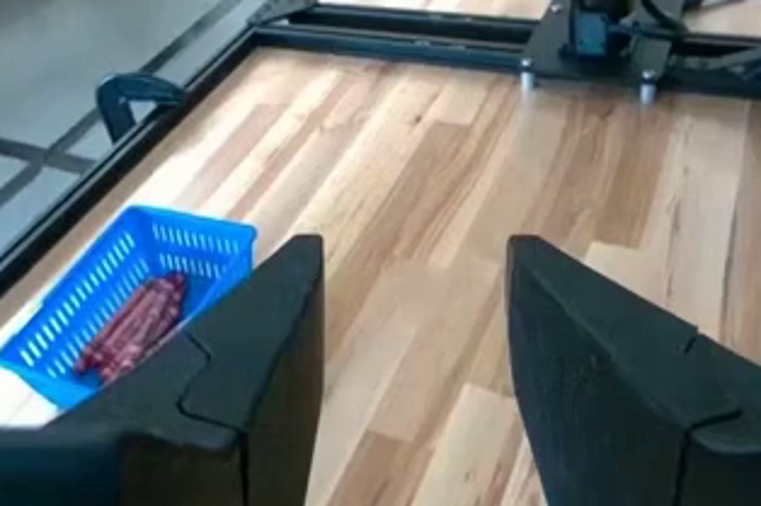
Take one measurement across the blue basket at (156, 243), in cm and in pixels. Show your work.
Physical span ≈ 15.9 cm
Edge pixels: (17, 371), (216, 221)
Span in the image = √((216 − 17)² + (371 − 221)²) = 249 px
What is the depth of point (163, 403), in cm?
6.1
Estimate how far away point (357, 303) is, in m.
0.55
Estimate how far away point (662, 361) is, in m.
0.07
